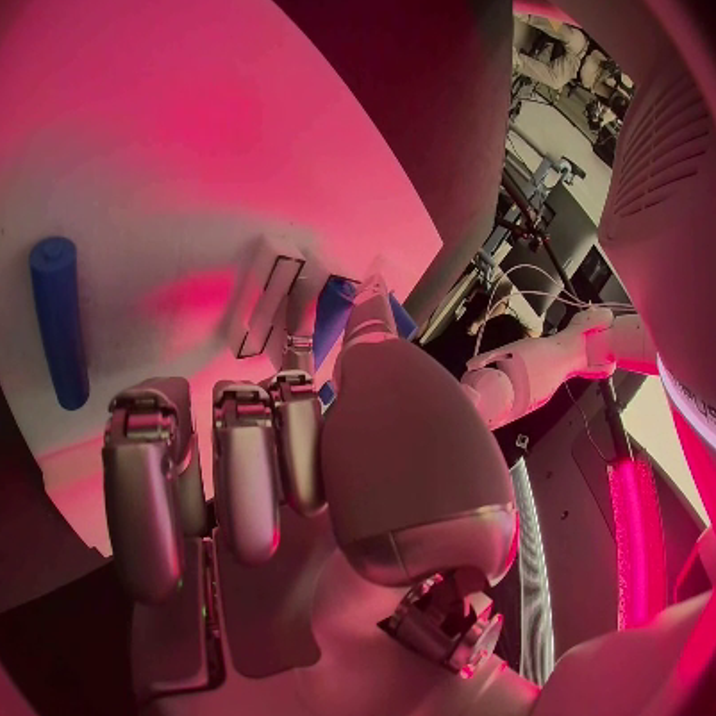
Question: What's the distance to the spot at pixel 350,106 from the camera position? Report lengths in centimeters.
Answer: 8.5 cm.

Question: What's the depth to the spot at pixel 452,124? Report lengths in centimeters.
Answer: 14.7 cm.

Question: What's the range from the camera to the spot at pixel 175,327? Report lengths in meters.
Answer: 0.089 m.

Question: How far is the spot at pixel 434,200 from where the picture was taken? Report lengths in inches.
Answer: 8.3 in.

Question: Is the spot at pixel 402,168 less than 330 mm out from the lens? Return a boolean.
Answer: True

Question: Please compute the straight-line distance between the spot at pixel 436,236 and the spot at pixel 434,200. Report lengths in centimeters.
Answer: 6.8 cm.

